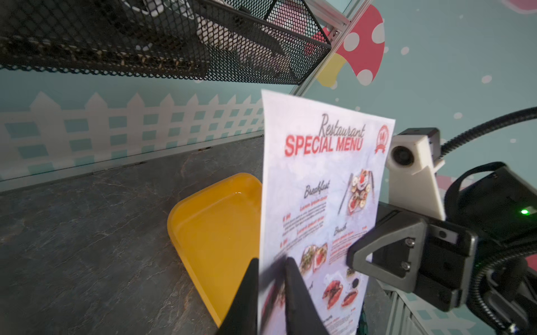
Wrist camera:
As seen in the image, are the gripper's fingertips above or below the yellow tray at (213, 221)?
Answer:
below
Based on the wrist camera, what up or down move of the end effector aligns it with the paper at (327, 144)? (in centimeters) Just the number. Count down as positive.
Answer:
-5.1
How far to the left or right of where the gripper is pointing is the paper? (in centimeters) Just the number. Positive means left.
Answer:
-2.9
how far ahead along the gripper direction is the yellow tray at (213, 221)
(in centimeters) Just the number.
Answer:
28.4
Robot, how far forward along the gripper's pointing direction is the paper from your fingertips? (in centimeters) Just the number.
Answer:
2.9
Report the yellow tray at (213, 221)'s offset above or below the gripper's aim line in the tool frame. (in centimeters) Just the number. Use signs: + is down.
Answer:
23.8
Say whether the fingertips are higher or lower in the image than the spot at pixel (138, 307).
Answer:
higher
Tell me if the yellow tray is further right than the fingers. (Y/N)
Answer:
N
